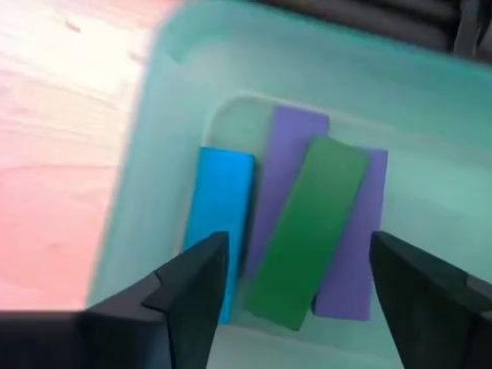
(1) Depth of the green block @ x=305, y=239 from the viewer?
Solution: Somewhere near 13.3 cm.
(2) Depth of the teal tray @ x=484, y=131 from the viewer?
Solution: Somewhere near 15.5 cm.
(3) With the gripper opened to 1 cm, will the green block @ x=305, y=239 fit between the fingers?
Solution: no
(4) how long the green block @ x=305, y=239 is?
Solution: It comes to about 7.7 cm.
